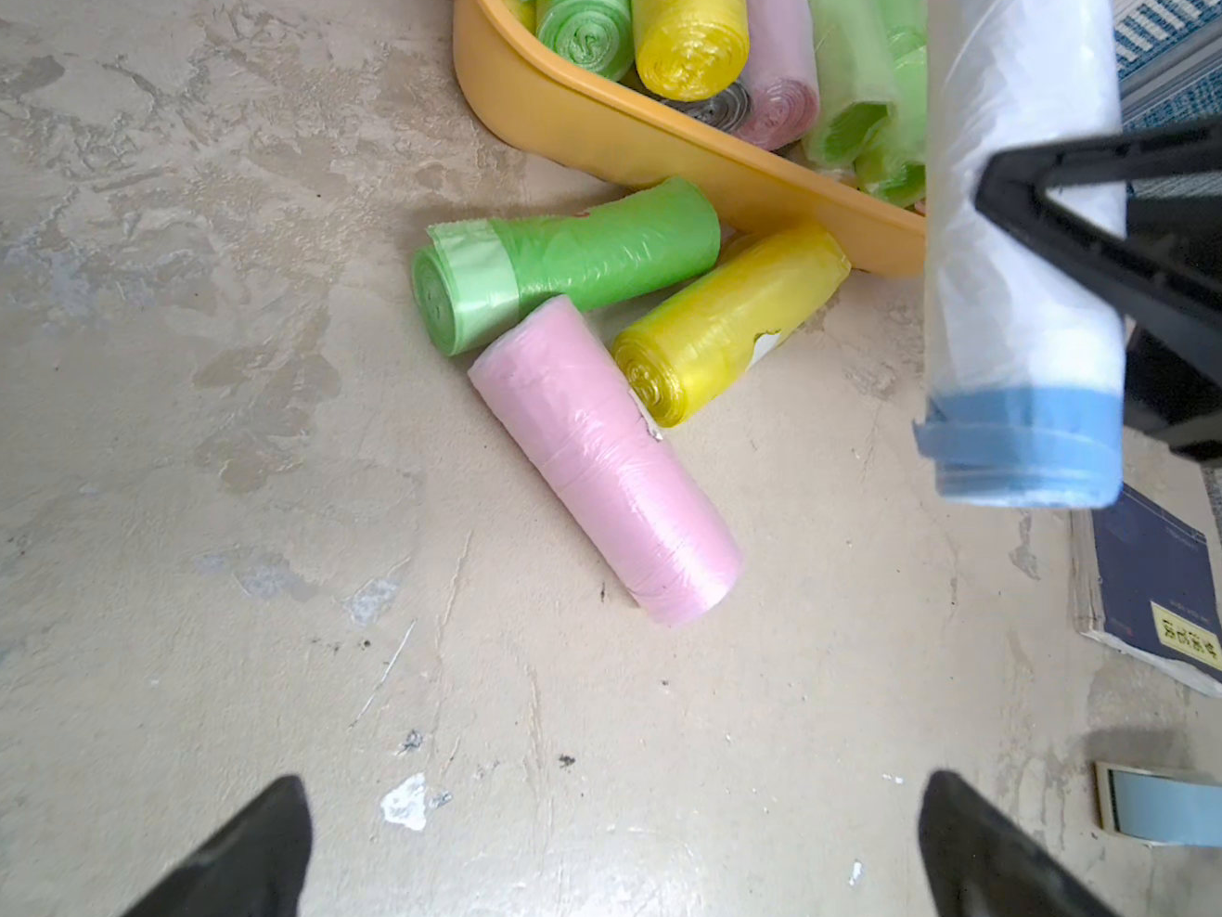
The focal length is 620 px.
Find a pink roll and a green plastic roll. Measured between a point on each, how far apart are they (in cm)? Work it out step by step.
Pink roll: at (546, 378), depth ≈ 24.2 cm
Green plastic roll: at (491, 269), depth ≈ 24.6 cm
Offset in the image plane ≈ 4.6 cm
Depth offset = 24.6 − 24.2 = 0.4 cm
Straight-line distance = √(offset in the image plane² + depth offset²) = √(4.6² + 0.4²) = 4.6 cm
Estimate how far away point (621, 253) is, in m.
0.277
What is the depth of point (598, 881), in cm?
24.9
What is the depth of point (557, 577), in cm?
26.9
